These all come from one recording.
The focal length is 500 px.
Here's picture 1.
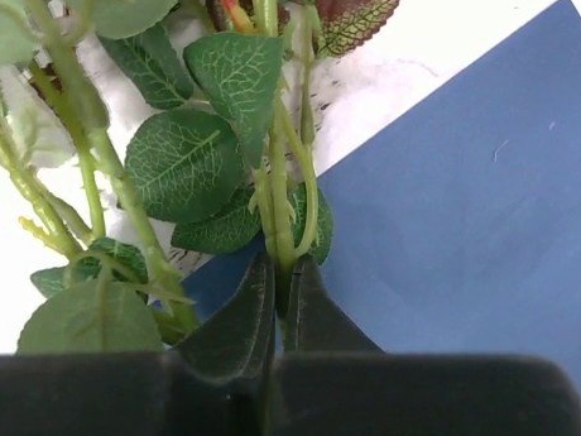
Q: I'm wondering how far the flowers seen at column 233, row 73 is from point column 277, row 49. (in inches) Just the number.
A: 0.4
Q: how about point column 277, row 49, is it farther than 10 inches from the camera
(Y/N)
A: N
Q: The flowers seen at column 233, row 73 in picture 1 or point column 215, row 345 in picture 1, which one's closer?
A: point column 215, row 345 in picture 1
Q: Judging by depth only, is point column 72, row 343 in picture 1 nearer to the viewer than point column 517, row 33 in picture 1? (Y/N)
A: Y
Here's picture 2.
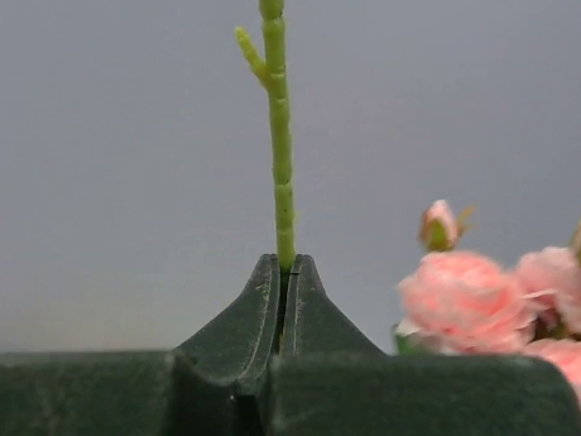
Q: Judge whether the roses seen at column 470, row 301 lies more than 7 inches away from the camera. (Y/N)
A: Y
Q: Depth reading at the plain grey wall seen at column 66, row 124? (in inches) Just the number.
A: 23.0
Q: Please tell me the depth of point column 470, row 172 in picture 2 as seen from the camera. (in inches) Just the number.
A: 22.9
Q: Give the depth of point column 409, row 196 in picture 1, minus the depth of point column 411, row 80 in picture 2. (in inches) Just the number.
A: -15.8
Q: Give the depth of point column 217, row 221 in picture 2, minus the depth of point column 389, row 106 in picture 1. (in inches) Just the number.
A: 19.0
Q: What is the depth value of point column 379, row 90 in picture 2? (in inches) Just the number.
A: 21.8
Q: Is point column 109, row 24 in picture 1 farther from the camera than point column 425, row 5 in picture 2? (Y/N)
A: N
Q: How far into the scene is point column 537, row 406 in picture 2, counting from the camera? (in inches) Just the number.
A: 1.2
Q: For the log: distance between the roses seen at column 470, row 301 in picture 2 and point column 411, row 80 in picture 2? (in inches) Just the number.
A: 13.6
